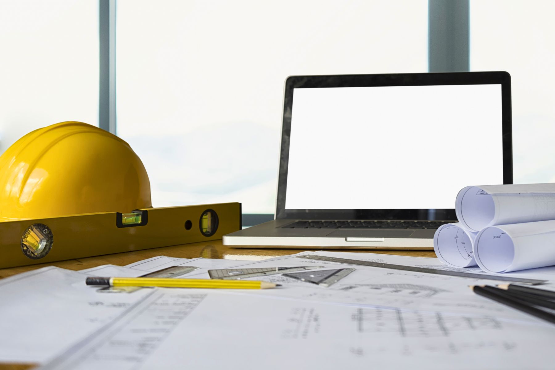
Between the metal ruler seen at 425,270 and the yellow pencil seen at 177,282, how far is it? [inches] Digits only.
10.0
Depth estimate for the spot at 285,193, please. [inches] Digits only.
41.3
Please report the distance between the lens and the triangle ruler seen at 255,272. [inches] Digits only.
24.5
